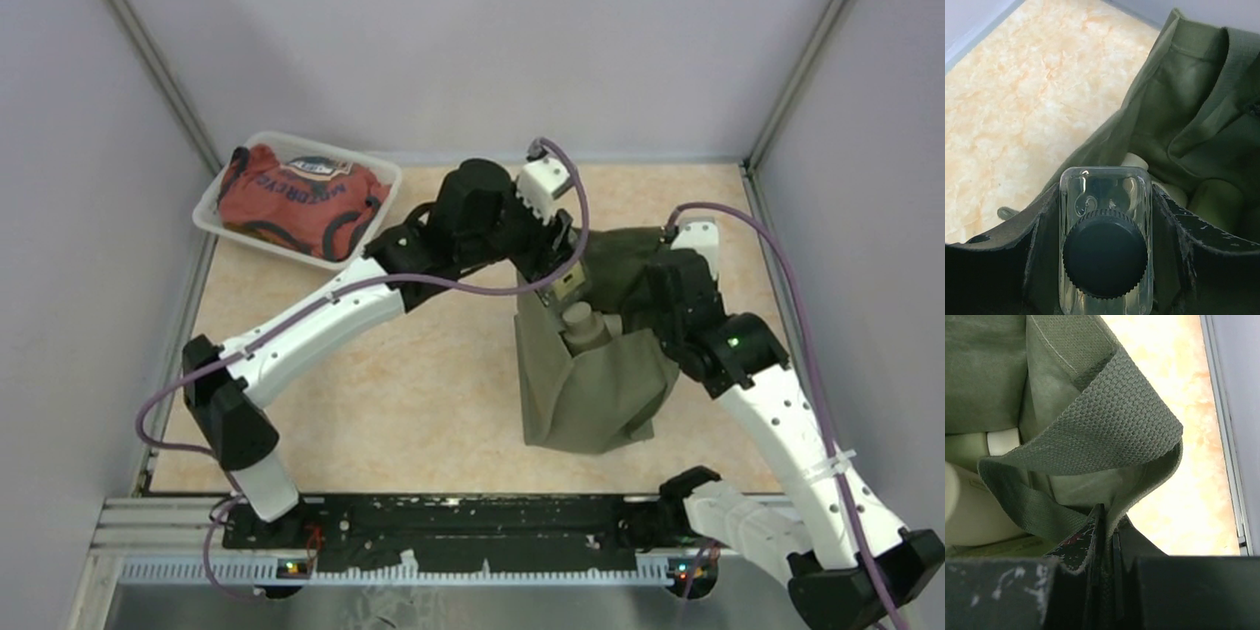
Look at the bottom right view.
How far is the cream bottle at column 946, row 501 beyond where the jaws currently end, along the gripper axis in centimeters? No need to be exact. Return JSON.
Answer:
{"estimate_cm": 3}
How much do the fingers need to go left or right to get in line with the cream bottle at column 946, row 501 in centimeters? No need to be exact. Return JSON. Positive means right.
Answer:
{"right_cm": -13}
